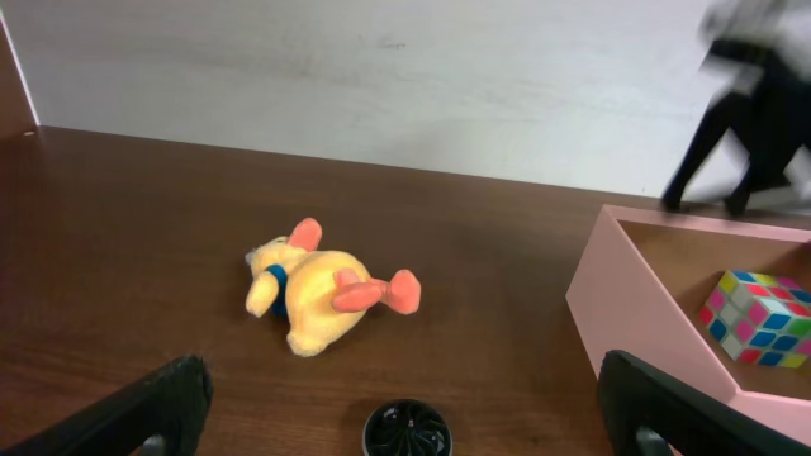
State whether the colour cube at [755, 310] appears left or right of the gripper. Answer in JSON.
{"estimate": "right"}
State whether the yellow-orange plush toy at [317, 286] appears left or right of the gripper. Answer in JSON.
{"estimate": "left"}
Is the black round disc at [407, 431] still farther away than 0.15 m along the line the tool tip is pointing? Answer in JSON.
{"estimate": false}
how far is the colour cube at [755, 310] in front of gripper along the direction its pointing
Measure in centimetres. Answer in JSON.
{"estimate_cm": 19.5}
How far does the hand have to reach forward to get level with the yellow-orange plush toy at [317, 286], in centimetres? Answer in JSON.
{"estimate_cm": 17.5}
